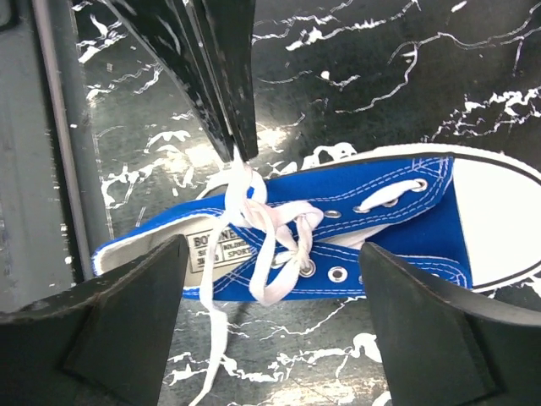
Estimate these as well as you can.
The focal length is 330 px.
Say whether the spot at pixel 134,193 is located less than 50 centimetres from the camera that shot this. Answer: yes
How far back from the lens is the spot at pixel 180,326 in cm? Reply in plain English. Answer: It's 25.2 centimetres away.
Tell me the distance between the spot at pixel 514,169 and the spot at pixel 347,261. (in cm) Reply in plain English. Answer: Estimated: 10.2 centimetres.
Tell which is farther away: the spot at pixel 333,195 or the spot at pixel 347,261. Reply in plain English. Answer: The spot at pixel 333,195, it's more distant.
